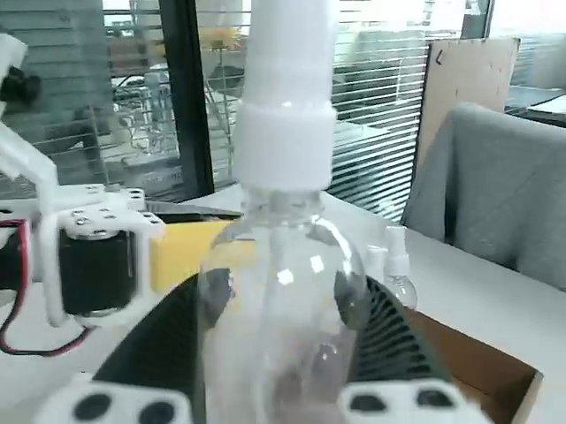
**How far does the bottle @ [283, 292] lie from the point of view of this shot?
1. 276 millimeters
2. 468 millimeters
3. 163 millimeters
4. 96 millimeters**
4

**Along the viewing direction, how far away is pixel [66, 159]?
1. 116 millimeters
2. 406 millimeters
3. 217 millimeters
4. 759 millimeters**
4

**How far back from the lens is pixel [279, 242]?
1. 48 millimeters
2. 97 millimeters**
2

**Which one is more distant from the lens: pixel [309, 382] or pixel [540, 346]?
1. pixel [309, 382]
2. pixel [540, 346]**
2

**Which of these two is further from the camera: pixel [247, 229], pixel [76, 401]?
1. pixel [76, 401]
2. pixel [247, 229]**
2

